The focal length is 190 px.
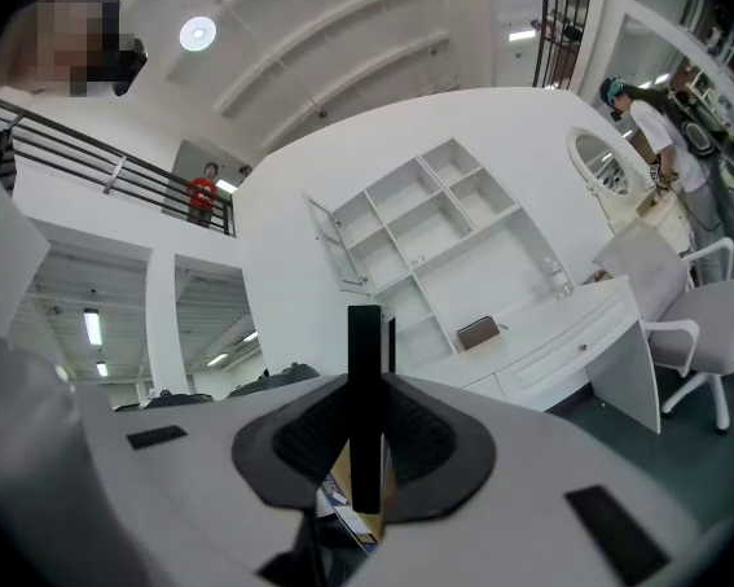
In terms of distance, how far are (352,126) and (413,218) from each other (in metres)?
1.372

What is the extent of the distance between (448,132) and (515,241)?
3.294 feet

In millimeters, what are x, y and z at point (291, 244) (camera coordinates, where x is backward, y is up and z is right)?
(-1747, 460, -712)

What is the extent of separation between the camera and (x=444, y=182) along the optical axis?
3.849 ft

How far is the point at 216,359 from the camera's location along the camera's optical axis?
499.1cm

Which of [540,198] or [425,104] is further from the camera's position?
[425,104]

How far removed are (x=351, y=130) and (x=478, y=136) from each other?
1.212m

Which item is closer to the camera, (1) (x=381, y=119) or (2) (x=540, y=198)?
(2) (x=540, y=198)

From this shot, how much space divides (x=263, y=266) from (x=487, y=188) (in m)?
2.086

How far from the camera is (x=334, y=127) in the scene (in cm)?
169.6

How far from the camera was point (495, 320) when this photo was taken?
1044 millimetres

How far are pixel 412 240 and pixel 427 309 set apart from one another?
1.561 ft

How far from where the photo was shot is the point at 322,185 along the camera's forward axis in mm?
1644

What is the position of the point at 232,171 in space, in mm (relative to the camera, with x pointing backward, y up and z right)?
(-2613, 2060, -2330)

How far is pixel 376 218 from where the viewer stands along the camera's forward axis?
1361 mm

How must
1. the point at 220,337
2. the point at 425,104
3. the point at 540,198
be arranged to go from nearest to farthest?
the point at 540,198 < the point at 425,104 < the point at 220,337

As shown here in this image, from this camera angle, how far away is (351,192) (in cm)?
150.1

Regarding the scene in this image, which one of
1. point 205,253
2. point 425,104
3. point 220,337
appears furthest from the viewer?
point 220,337

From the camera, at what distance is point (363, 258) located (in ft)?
4.610

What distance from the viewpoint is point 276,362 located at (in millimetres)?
1740

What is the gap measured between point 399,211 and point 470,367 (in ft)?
3.538

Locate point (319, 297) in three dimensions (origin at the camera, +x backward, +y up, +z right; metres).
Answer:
(-1.572, -0.034, -0.391)

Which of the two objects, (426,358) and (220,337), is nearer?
(426,358)
